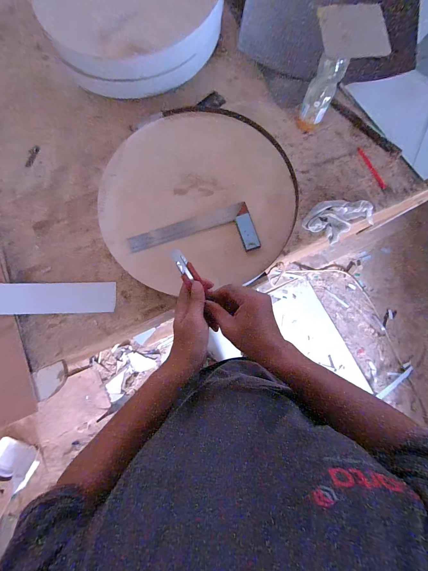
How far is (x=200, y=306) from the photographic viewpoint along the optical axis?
0.381 meters

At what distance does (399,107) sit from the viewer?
0.683 m

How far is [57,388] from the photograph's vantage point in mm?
618

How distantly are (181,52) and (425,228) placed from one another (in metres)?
1.330

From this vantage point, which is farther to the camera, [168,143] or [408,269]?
[408,269]

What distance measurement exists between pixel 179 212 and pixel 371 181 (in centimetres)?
53.7

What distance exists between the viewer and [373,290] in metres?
1.400

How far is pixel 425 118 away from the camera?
675 mm

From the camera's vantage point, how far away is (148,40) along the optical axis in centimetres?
62.8

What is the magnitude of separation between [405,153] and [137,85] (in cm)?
78.0

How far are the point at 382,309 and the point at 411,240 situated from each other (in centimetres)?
39.0

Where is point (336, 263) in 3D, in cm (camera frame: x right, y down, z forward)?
(70.5, -12.7, 141.9)

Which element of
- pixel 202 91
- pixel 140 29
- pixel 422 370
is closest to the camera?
pixel 140 29

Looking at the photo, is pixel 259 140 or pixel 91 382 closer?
pixel 259 140

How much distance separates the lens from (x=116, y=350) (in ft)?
4.446

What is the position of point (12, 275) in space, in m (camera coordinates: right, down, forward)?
(-0.534, -0.026, 0.653)

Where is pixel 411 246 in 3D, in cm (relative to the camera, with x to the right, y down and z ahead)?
(103.4, -20.6, 128.7)

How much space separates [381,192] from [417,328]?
95.0 centimetres

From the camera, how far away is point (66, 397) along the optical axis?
4.203ft

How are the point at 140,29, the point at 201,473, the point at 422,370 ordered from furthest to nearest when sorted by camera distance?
the point at 422,370 → the point at 140,29 → the point at 201,473

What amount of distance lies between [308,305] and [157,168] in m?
1.124

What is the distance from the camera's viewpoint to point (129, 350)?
4.460ft

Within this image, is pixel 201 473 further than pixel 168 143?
No
